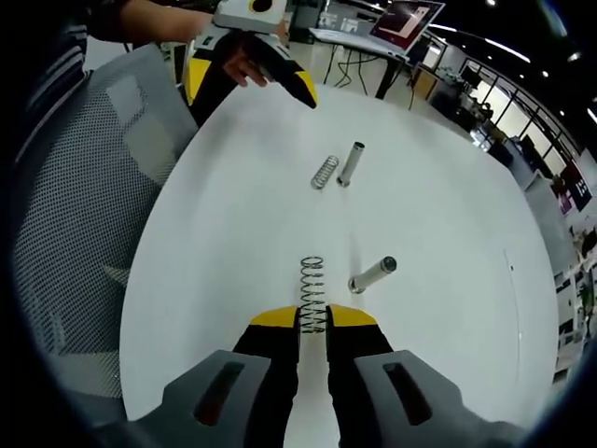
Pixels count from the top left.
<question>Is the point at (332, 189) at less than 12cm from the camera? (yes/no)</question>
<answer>no</answer>
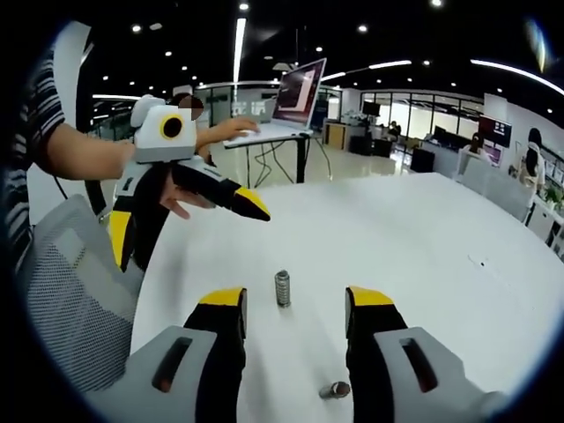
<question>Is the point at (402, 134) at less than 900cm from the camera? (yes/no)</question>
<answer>yes</answer>
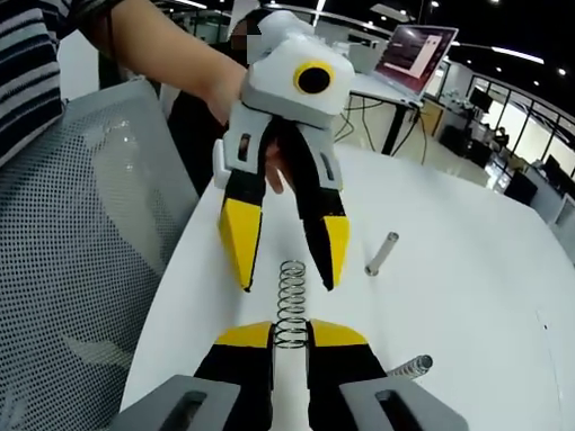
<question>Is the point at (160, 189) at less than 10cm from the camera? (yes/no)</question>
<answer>no</answer>
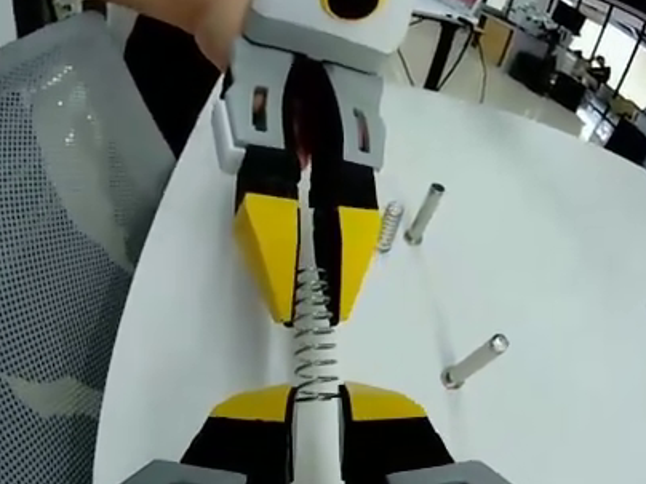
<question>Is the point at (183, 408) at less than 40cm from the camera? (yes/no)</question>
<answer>yes</answer>
